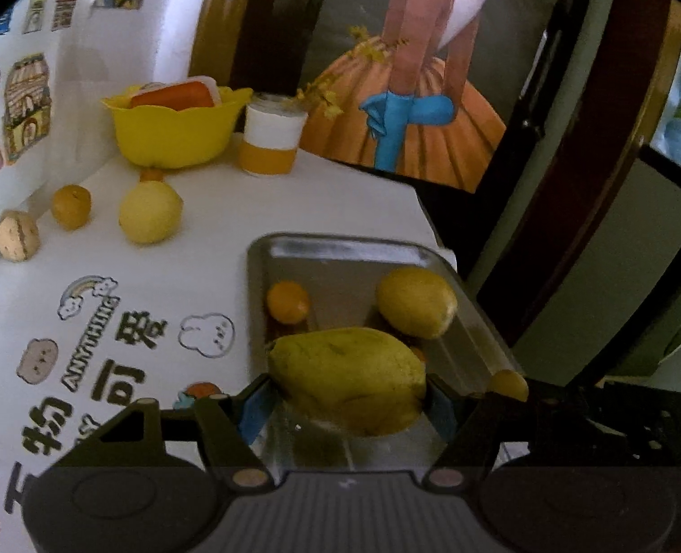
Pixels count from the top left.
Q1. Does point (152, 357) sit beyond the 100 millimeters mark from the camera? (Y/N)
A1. Y

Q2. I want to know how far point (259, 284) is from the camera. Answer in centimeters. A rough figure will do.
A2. I'd say 25 centimeters.

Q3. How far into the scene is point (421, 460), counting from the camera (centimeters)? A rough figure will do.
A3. Maybe 18 centimeters.

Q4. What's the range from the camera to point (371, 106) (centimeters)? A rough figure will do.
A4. It's 74 centimeters away.

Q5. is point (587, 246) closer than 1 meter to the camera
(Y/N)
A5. Y

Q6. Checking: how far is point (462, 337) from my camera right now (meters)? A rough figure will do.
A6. 0.27 meters or so.

